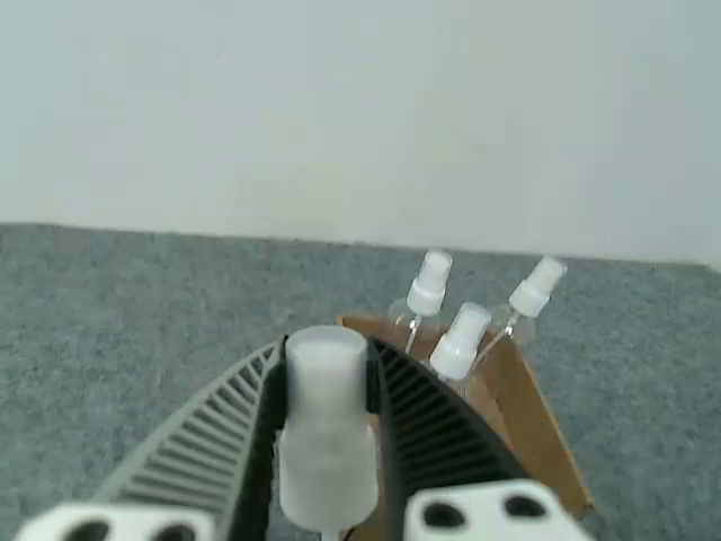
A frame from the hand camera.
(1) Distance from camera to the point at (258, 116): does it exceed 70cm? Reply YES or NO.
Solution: NO.
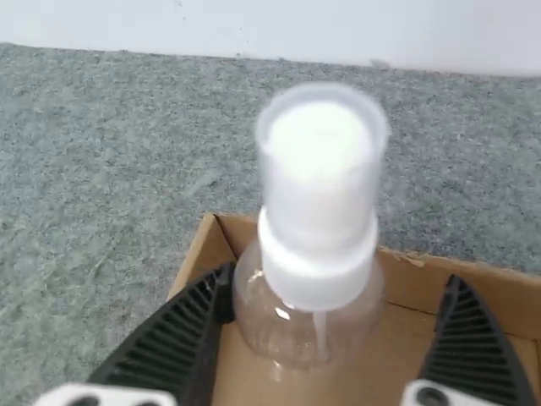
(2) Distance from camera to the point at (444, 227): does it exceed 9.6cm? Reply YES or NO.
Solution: YES.
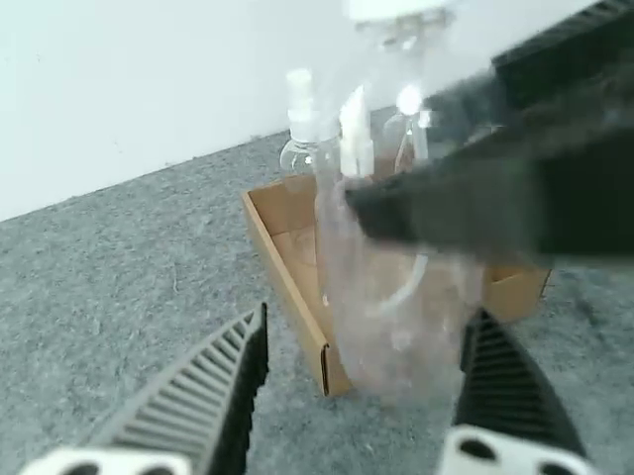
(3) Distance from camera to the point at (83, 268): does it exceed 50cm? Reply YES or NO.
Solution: NO.
